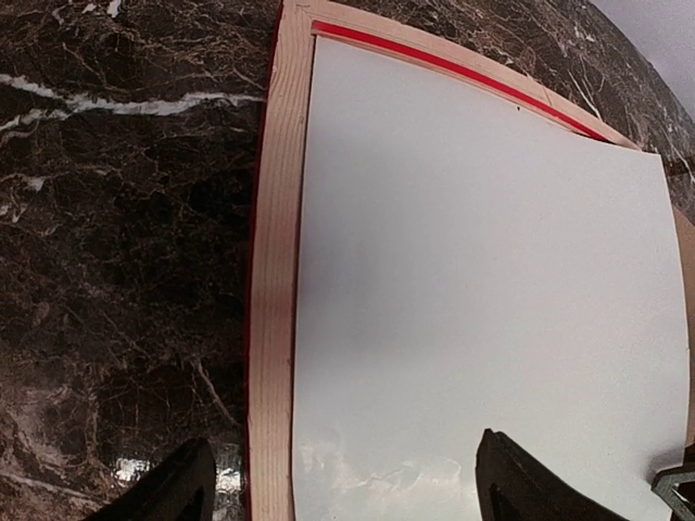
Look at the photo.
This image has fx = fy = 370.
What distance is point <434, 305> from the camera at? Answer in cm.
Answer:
17.9 cm
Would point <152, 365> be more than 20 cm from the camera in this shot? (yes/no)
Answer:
No
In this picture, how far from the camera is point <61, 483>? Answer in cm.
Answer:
11.3 cm
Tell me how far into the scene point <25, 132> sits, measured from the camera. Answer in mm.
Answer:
118 mm
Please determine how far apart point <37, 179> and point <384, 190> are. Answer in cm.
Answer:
16.0 cm
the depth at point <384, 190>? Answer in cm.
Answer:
17.4 cm
